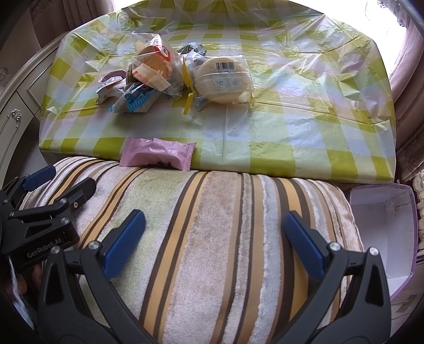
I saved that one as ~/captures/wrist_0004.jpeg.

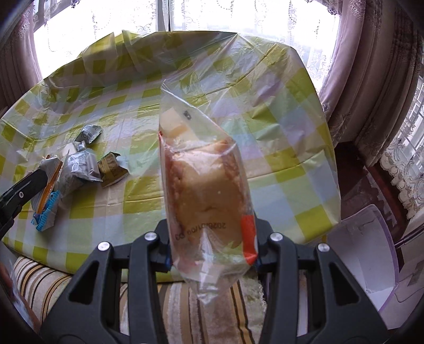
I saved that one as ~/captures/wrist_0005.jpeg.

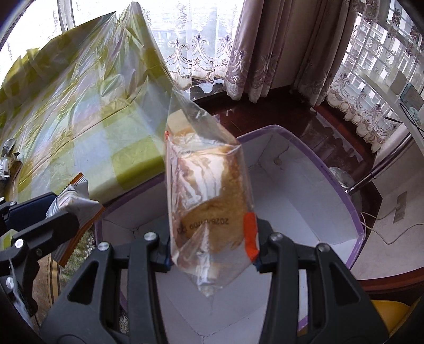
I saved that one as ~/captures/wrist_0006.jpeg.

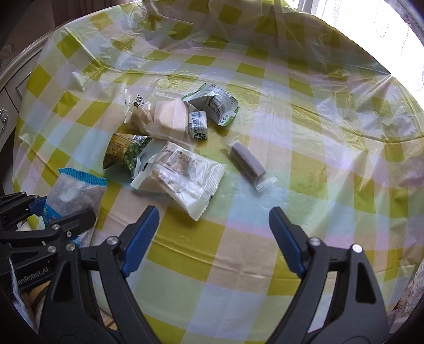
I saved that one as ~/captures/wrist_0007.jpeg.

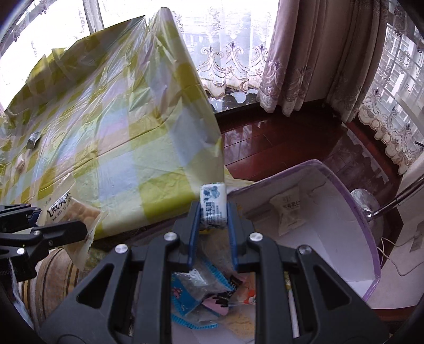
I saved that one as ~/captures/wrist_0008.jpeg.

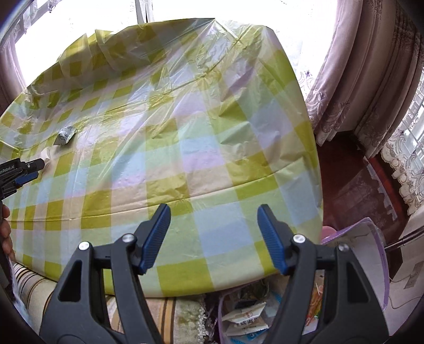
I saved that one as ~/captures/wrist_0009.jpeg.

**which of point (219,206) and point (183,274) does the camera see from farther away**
Point (219,206)

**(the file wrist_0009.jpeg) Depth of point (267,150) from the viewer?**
Around 0.215 metres

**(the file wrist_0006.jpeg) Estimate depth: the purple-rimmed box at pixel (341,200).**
Around 0.192 metres

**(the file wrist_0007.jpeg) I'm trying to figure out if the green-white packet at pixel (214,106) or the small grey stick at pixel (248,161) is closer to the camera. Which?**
The small grey stick

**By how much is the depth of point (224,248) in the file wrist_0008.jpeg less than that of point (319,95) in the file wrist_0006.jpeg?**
0.886 metres

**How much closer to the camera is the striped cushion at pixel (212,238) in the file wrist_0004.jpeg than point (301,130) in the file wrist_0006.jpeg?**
1.115 metres

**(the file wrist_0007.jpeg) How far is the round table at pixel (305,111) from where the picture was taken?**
Around 0.235 metres

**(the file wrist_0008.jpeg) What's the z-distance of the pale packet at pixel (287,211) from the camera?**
Around 0.260 metres

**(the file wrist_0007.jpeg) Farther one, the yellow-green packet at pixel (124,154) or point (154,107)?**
Point (154,107)

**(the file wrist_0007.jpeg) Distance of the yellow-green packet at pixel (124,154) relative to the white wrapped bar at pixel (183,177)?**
Around 0.063 metres

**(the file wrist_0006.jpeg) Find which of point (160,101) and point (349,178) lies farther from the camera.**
Point (349,178)

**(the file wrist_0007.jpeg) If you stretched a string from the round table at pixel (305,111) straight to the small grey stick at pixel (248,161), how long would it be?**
Around 0.166 metres

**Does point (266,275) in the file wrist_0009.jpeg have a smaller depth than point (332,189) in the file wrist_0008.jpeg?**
Yes

